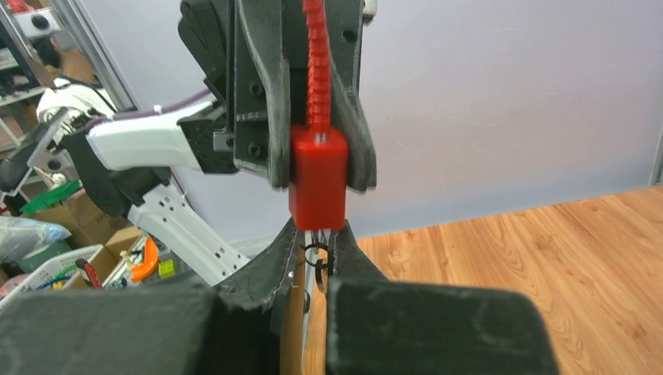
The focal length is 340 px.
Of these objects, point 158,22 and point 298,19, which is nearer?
point 298,19

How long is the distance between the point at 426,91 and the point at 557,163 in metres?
0.319

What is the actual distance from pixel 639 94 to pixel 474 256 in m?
0.423

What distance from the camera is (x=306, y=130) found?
11.1 centimetres

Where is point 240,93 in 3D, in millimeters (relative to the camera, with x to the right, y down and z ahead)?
(-43, -45, 165)

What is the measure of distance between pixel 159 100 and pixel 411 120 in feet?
1.685

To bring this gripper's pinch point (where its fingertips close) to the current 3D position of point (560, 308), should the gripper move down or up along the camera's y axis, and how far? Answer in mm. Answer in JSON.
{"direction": "down", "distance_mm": 163}

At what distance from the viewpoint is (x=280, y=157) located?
105 millimetres

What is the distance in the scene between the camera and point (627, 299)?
18.61 inches

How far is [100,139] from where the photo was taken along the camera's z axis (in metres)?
0.385

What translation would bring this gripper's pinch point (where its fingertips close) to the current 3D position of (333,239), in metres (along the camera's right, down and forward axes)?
(0.008, 0.000, -0.038)

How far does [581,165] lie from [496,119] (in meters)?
0.212

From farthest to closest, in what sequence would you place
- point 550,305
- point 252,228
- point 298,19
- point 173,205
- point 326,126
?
point 252,228
point 550,305
point 173,205
point 298,19
point 326,126

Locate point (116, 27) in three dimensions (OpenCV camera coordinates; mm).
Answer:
(-396, -295, 621)

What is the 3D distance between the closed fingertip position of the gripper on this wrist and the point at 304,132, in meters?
0.053

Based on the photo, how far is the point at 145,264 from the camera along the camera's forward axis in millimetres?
799

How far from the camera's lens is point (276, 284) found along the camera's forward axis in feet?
0.251

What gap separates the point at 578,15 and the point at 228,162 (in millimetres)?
624

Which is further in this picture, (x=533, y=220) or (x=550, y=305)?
(x=533, y=220)

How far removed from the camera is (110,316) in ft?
0.106

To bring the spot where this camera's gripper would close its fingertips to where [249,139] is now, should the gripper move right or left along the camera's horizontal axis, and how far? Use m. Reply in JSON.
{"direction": "left", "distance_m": 0.033}

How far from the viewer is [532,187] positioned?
28.05 inches

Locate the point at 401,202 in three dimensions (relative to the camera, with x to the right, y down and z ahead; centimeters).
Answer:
(16.6, 3.9, 76.1)

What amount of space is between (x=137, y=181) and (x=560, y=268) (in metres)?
0.656

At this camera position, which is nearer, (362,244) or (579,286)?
(579,286)

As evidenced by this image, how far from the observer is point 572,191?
2.330 feet

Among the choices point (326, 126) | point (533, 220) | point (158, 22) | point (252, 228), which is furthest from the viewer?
point (252, 228)
